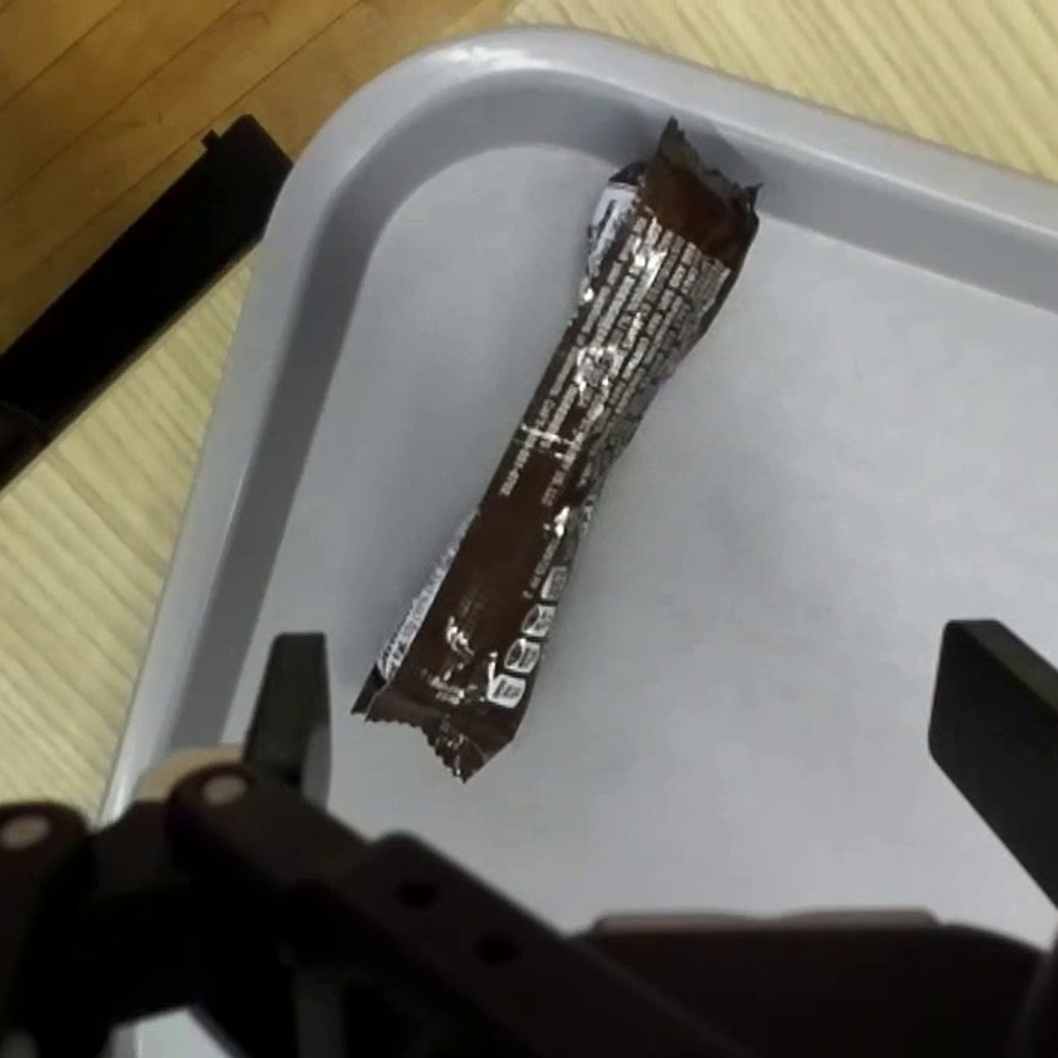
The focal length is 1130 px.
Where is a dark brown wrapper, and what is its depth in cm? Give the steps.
Location: (559, 466)
Opposite edges: (425, 735), (703, 164)
Span in pixels = sqrt((703 - 425)^2 + (735 - 164)^2) = 635 px
True span ≈ 13.0 cm
Depth = focal length * true span / span in pixels = 1130 * 13.0 / 635 = 23.1 cm
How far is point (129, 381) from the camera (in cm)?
26.2
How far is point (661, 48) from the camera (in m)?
0.238
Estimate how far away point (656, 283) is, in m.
0.214
